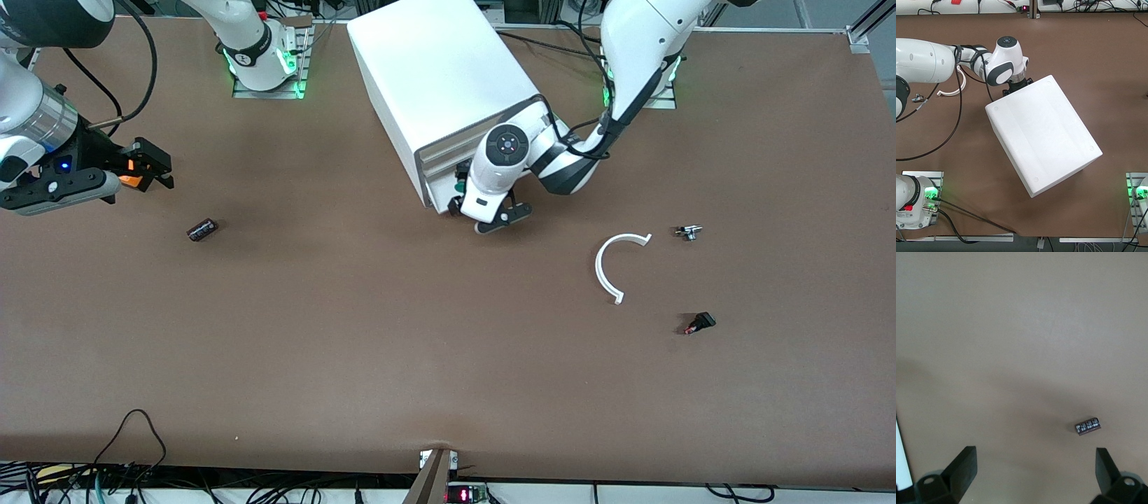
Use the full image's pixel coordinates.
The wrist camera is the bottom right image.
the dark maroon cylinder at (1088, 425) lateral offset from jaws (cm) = right by 11.1
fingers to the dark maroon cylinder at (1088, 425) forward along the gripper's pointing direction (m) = 0.352
